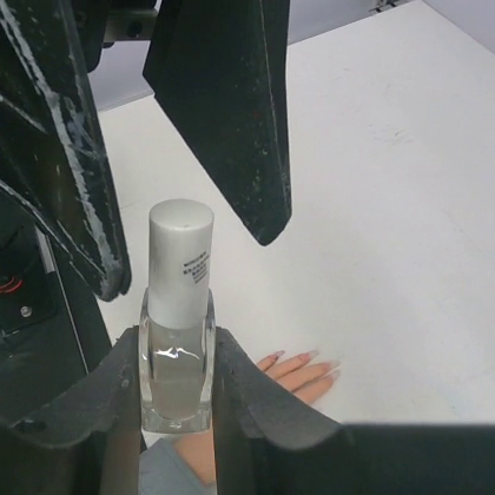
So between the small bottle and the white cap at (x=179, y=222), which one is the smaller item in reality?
The white cap
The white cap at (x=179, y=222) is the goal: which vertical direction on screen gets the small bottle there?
Up
